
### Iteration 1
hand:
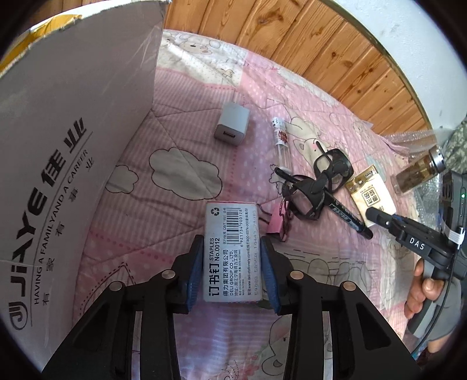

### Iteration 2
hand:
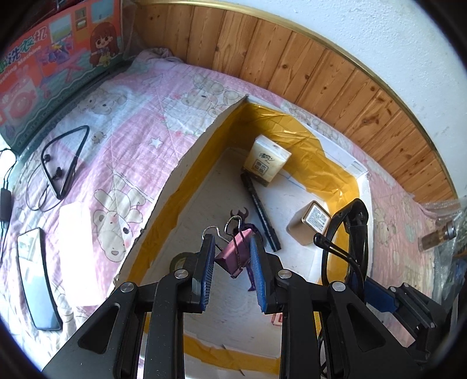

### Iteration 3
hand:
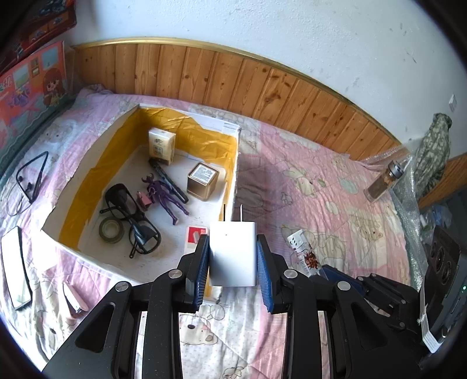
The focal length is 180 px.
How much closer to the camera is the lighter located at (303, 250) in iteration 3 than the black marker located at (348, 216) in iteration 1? 0.029 m
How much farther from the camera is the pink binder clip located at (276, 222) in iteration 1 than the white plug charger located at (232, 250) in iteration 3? 0.045 m
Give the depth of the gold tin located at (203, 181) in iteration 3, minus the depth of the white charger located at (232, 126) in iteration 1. 0.151 m
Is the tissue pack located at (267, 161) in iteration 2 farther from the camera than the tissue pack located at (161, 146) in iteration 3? no
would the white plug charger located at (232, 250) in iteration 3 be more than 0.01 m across yes
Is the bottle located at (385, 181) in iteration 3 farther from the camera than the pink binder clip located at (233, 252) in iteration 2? yes
